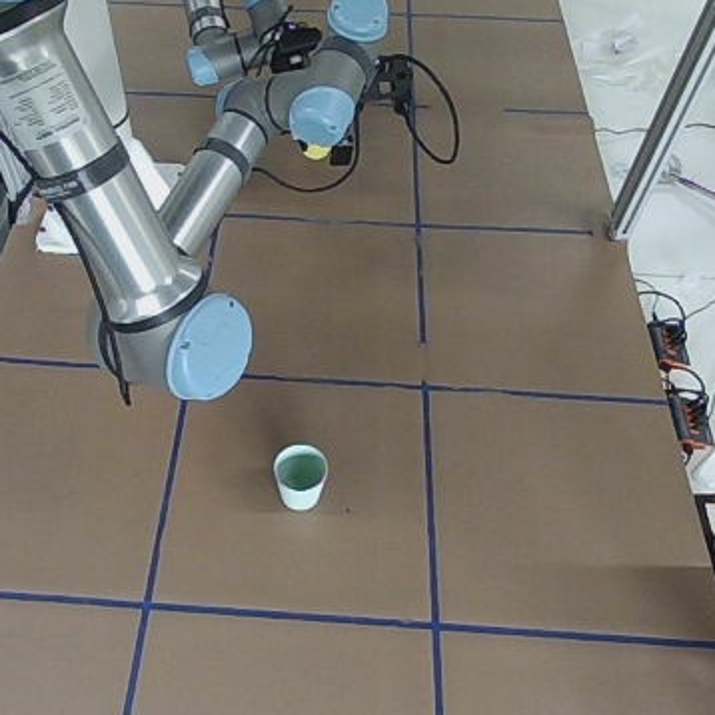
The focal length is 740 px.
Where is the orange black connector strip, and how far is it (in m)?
(692, 412), 1.284 m
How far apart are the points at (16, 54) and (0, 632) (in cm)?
73.5
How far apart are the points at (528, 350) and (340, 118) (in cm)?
56.7
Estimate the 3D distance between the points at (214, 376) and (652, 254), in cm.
117.9
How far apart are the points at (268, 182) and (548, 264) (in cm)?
58.5
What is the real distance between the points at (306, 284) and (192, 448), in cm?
40.4
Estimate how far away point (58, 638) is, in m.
0.998
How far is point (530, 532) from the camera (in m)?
1.086
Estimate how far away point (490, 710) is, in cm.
94.4
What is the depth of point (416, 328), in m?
1.310
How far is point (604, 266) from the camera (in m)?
1.398
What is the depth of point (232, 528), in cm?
108.7
